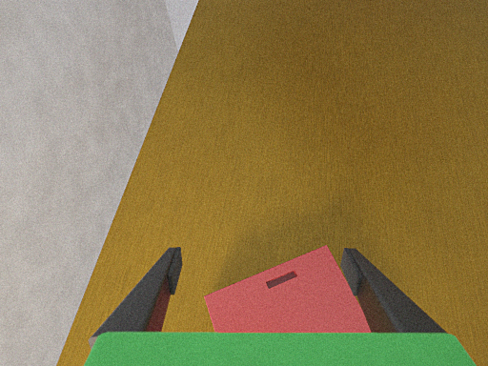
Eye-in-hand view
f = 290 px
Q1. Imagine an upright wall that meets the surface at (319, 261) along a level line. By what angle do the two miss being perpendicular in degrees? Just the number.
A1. 0

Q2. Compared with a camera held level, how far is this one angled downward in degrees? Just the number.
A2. 62

